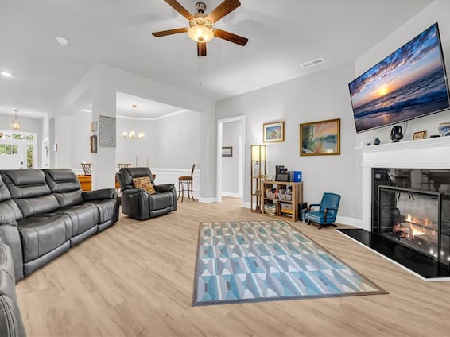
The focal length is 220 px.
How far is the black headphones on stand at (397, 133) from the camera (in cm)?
288.3
